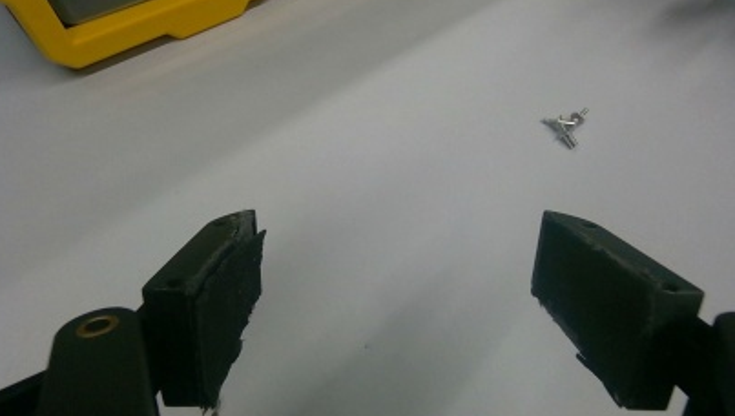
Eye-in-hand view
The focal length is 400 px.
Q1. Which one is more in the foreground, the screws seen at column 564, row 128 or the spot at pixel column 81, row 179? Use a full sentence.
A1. Of the screws seen at column 564, row 128 and the spot at pixel column 81, row 179, the camera is closer to the spot at pixel column 81, row 179.

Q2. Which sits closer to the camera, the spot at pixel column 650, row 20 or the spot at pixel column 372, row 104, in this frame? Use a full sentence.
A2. Between the spot at pixel column 372, row 104 and the spot at pixel column 650, row 20, the nearer to the camera turns out to be the spot at pixel column 372, row 104.

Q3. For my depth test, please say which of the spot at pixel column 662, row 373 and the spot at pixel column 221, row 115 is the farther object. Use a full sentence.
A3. From the camera's viewpoint, the farther of the spot at pixel column 662, row 373 and the spot at pixel column 221, row 115 is the spot at pixel column 221, row 115.

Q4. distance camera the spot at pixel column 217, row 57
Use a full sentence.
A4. From the lens, the spot at pixel column 217, row 57 is about 27.2 centimetres away.

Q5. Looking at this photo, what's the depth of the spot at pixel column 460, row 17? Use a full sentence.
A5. In camera coordinates, the spot at pixel column 460, row 17 has a depth of 31.8 centimetres.

